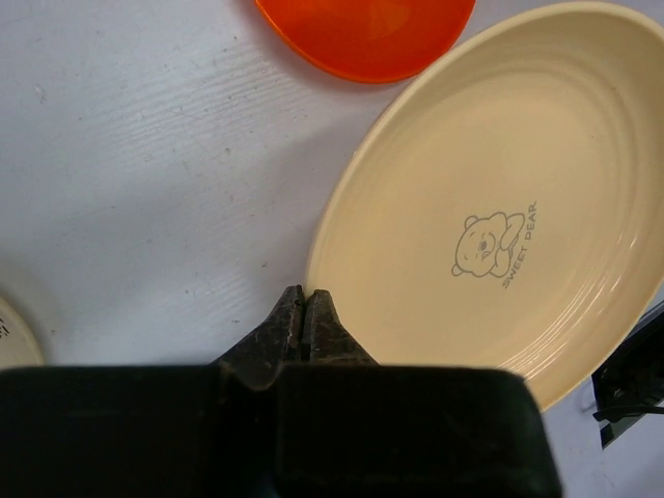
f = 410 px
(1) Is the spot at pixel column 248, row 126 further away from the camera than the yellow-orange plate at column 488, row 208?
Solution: yes
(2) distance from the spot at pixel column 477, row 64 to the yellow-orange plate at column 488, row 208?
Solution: 61 mm
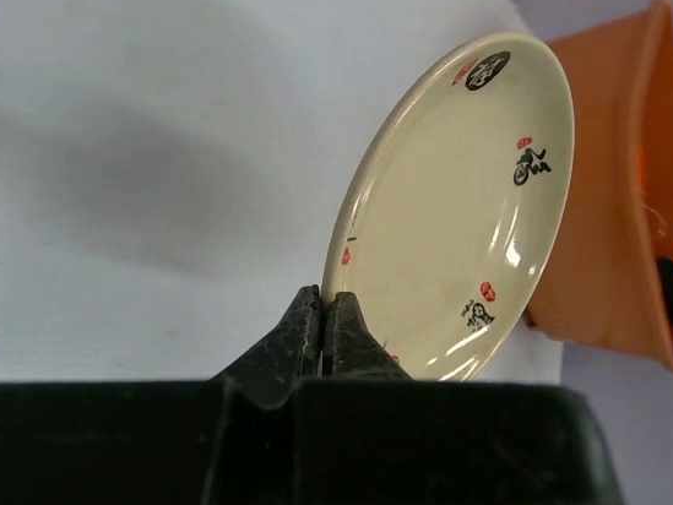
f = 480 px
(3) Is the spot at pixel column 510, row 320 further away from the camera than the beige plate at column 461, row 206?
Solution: yes
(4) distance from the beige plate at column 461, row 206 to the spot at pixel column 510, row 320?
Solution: 70 mm
